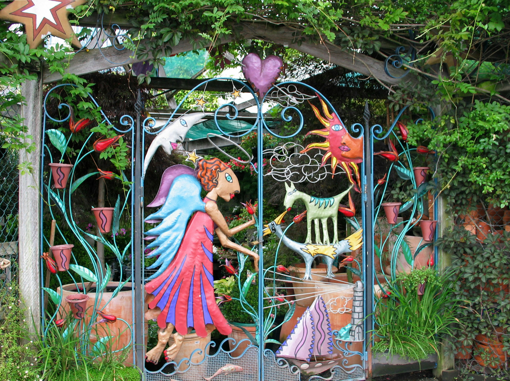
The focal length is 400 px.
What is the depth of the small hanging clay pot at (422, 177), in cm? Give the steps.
Opposite edges: (417, 166), (417, 187)
True size ~ 17.6 cm
Size in pixels = 187 - 166 = 21 px
Depth = focal length * true size / size in pixels = 400 * 17.6 / 21 = 335.2 cm
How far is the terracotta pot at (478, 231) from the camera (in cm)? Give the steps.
Opposite edges: (465, 222), (484, 239)
True size ~ 22.3 cm
Size in pixels = sqrt((484 - 465)**2 + (239 - 222)**2) = 25 px
Depth = focal length * true size / size in pixels = 400 * 22.3 / 25 = 356.8 cm
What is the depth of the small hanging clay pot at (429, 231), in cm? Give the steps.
Opposite edges: (428, 220), (428, 241)
True size ~ 17.9 cm
Size in pixels = 241 - 220 = 21 px
Depth = focal length * true size / size in pixels = 400 * 17.9 / 21 = 341.0 cm
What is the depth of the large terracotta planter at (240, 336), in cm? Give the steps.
Opposite edges: (234, 325), (234, 357)
True size ~ 27.0 cm
Size in pixels = 357 - 325 = 32 px
Depth = focal length * true size / size in pixels = 400 * 27.0 / 32 = 337.5 cm
